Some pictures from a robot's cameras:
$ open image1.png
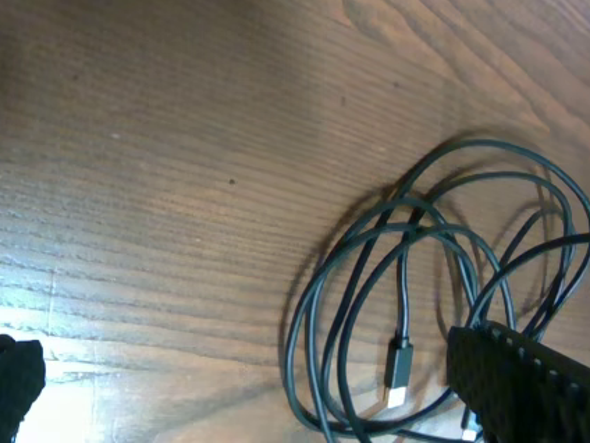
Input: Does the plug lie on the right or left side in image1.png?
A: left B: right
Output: B
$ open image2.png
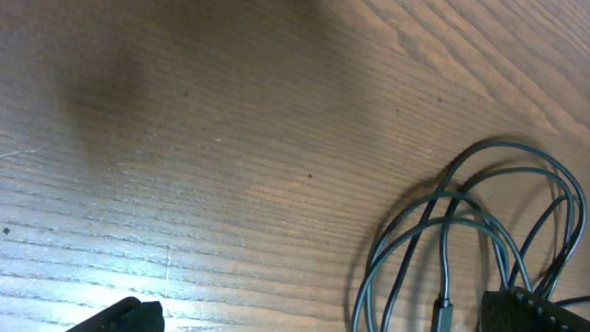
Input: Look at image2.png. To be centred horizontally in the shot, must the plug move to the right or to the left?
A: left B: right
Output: A
